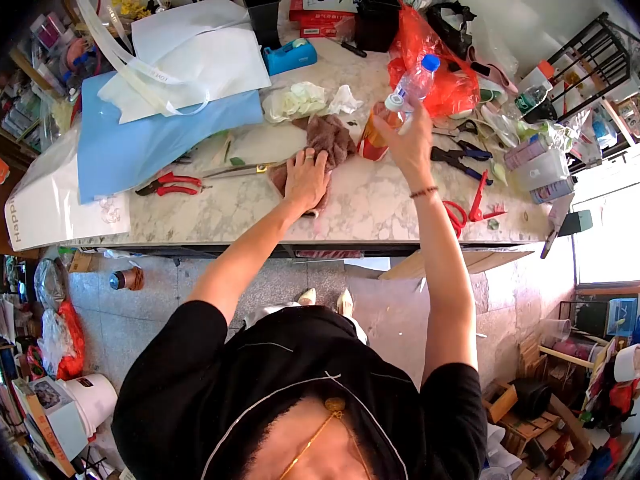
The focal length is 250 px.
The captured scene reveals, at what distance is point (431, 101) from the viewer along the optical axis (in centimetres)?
50.6

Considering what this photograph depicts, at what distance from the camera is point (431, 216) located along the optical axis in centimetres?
33.3

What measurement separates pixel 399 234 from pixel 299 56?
0.525 meters

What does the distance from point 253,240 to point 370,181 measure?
0.923 feet

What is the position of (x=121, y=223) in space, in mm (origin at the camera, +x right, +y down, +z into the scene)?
(-487, -44, 455)

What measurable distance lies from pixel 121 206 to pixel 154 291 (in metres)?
1.048

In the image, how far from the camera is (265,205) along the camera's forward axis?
1.646 ft

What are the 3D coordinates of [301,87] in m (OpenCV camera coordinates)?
(-0.048, -0.358, 0.499)

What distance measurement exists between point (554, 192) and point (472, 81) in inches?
15.93

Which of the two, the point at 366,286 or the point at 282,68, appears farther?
the point at 366,286

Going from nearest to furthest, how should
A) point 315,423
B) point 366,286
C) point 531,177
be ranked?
point 315,423, point 531,177, point 366,286

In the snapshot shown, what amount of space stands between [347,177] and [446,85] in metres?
0.406

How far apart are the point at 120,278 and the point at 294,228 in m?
1.332

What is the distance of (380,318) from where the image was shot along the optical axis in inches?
53.17

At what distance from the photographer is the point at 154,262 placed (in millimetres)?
1277

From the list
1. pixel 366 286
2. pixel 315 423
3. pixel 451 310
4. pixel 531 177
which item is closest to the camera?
pixel 315 423

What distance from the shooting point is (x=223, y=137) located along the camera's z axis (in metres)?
0.513

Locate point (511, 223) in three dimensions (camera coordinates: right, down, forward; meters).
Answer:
(0.527, -0.053, 0.530)

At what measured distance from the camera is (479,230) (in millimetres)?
516

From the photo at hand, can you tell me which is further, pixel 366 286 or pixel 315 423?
pixel 366 286

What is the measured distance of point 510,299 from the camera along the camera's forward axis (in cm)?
140.1

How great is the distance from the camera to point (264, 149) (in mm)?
510
